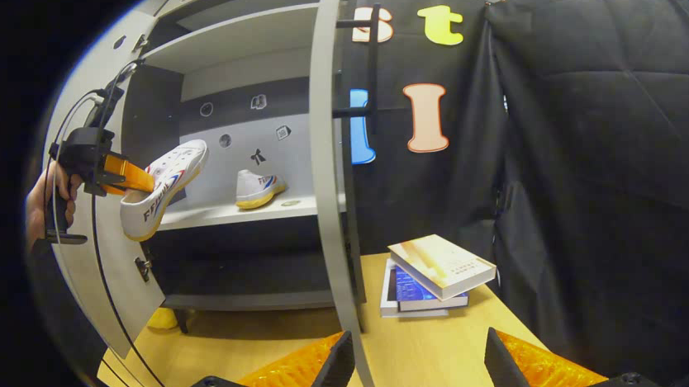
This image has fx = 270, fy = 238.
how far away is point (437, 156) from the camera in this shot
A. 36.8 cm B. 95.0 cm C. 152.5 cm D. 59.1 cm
B. 95.0 cm
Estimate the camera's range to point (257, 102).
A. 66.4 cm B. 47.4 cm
A. 66.4 cm
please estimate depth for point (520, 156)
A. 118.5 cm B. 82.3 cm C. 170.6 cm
B. 82.3 cm
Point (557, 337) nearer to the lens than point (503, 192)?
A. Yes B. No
A. Yes
